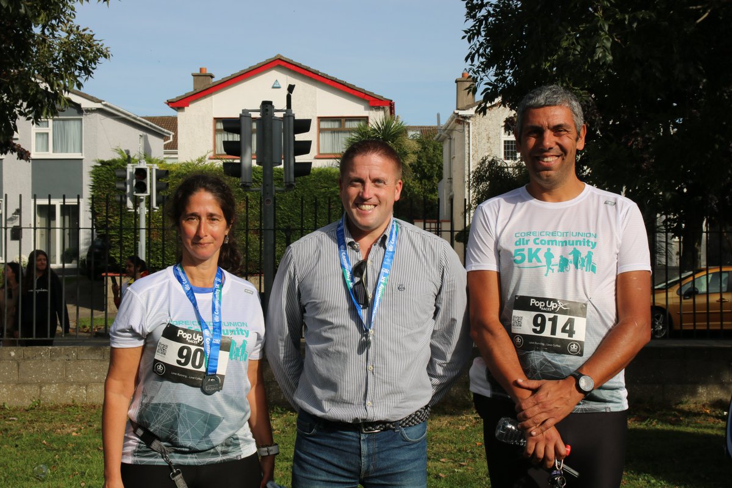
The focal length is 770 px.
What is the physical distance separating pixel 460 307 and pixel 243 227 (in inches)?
344

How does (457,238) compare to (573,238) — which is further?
(457,238)

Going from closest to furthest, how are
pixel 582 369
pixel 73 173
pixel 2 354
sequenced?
pixel 582 369
pixel 2 354
pixel 73 173

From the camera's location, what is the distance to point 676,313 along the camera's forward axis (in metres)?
11.7

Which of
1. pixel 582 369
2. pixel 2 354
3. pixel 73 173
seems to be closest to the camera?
pixel 582 369

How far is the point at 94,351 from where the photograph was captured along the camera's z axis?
868 cm

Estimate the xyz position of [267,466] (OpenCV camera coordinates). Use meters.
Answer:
(-0.40, 0.91, 3.12)

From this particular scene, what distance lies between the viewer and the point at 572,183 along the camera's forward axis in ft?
9.90

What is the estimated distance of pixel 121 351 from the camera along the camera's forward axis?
282 cm

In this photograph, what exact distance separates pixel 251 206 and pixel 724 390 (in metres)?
17.6

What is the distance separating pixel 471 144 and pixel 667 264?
88.0 ft

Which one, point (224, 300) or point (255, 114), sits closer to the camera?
point (224, 300)

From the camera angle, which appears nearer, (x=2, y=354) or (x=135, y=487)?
(x=135, y=487)

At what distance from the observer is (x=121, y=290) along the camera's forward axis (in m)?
9.87

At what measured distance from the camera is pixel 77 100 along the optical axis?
29406 mm

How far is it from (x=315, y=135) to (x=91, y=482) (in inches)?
1068

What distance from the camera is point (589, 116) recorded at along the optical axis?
15.9 meters

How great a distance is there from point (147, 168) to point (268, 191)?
24.7 feet

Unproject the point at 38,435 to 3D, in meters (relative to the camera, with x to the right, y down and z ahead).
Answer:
(-3.15, 1.85, 7.39)

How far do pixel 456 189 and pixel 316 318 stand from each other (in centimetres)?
3584

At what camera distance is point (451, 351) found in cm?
312

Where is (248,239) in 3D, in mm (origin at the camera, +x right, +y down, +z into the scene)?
(-1476, -57, 9656)

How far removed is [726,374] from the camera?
8359 mm
